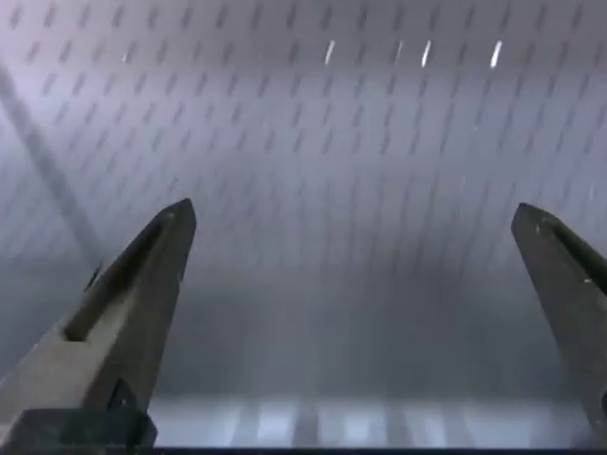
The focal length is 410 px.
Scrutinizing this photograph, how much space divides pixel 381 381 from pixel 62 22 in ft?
1.265

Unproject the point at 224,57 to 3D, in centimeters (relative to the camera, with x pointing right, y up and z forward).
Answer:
(-6.2, 13.6, 33.5)

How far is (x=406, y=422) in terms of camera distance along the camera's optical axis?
32.9 centimetres

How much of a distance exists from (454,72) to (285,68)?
0.139 metres

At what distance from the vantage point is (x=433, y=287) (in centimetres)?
42.7

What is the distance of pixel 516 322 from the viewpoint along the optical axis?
1.286ft

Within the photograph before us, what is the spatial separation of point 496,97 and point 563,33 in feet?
0.213

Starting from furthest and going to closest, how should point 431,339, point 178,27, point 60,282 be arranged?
point 60,282
point 431,339
point 178,27

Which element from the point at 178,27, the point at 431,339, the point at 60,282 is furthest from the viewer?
the point at 60,282

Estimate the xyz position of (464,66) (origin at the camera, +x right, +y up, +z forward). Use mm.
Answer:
(132, 132, 332)

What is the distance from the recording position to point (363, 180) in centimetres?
39.2

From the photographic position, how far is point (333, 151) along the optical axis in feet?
1.237

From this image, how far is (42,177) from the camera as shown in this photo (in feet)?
1.338

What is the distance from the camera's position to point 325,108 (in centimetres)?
35.6

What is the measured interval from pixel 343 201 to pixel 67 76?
0.846 ft

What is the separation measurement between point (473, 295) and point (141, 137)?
35.7 cm

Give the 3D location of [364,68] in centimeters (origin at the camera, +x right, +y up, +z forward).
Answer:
(5.1, 12.9, 33.6)

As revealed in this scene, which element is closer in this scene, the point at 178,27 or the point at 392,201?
the point at 178,27

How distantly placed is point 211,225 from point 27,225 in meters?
0.189

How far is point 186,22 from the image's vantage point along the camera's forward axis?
32.1cm

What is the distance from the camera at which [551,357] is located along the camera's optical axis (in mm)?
365

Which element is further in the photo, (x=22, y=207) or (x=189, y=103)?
(x=22, y=207)

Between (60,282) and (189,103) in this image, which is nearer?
(189,103)
